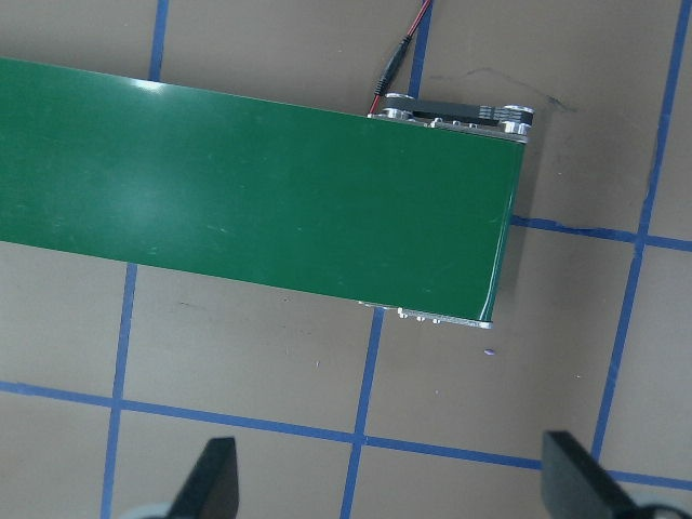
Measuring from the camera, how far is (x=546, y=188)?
1.559 ft

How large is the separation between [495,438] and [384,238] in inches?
9.75

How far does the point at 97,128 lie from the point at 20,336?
240mm

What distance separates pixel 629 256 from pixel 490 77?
21.8 centimetres

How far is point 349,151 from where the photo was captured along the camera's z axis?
400mm

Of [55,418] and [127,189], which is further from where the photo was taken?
[55,418]

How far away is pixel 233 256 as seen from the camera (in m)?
0.409

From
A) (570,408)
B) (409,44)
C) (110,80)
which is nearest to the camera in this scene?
(110,80)

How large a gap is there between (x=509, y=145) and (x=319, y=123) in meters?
0.153

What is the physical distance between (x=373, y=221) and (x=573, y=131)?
0.221m

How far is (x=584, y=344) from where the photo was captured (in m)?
0.490

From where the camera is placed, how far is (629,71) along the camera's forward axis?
464 mm

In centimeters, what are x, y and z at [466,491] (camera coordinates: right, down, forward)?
(11.8, 23.6, 50.7)

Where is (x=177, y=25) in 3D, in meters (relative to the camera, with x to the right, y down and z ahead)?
(-0.160, -0.217, 0.463)

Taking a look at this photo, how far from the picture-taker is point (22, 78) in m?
0.396

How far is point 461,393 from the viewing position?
0.496 meters

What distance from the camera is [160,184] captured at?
40.4 centimetres

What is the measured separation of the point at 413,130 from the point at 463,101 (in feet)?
0.328

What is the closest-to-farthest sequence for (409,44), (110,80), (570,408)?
1. (110,80)
2. (409,44)
3. (570,408)

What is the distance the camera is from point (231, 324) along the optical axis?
490 mm

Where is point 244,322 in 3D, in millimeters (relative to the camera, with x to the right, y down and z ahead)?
(-103, 63, 490)

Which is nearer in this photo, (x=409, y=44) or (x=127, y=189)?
(x=127, y=189)

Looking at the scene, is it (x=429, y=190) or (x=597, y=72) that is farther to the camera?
(x=597, y=72)
